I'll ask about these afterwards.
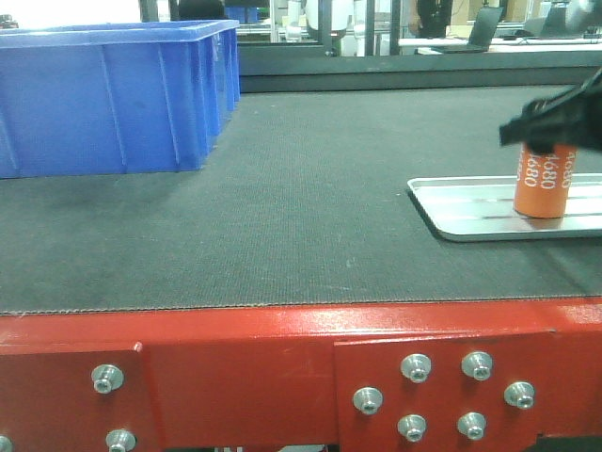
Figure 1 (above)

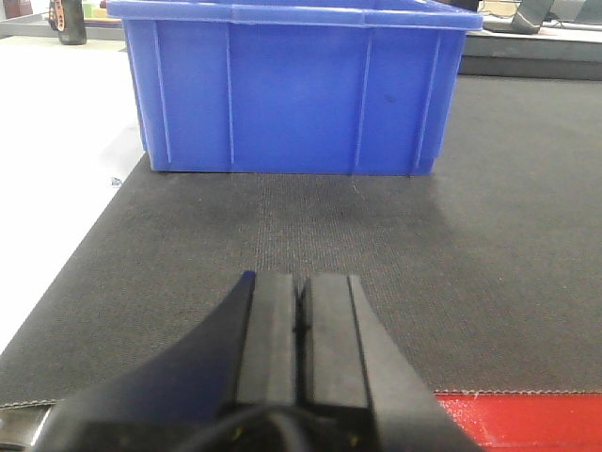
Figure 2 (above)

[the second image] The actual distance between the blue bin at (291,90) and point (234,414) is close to 42.0 cm.
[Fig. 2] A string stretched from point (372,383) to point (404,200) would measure 39.3 cm.
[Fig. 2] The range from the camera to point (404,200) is 45.6 cm.
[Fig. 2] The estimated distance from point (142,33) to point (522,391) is 39.9 cm.
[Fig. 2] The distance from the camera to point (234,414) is 6.7 cm.
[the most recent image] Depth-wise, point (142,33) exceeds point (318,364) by 33.7 cm.
